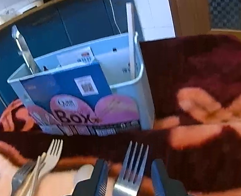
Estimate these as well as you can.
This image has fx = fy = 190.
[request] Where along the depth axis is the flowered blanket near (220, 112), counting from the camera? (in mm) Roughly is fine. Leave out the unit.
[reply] 240
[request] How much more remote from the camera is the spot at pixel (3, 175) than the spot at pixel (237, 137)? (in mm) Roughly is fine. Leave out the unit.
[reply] 57
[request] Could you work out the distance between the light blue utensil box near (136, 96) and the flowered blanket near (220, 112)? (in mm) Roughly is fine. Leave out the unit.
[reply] 126
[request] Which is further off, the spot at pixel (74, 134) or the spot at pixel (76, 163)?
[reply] spot at pixel (74, 134)
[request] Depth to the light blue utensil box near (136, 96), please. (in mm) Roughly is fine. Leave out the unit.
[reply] 215
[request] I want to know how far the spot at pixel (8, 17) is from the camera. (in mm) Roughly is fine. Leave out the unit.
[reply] 917
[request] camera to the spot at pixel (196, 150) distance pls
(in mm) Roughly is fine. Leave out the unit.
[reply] 186
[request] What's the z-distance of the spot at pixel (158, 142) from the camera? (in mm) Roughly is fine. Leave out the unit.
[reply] 212
